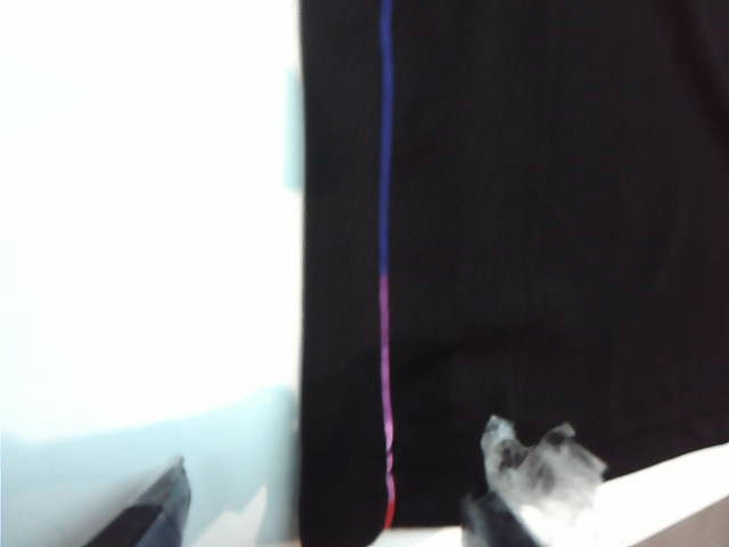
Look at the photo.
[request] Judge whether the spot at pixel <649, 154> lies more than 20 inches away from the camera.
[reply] nope
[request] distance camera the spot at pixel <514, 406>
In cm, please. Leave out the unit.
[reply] 16.7
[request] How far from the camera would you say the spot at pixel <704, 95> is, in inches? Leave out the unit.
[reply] 7.8
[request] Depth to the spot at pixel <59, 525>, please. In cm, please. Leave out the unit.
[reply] 10.4
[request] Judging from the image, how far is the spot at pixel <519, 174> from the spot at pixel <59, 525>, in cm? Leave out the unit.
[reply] 14.4
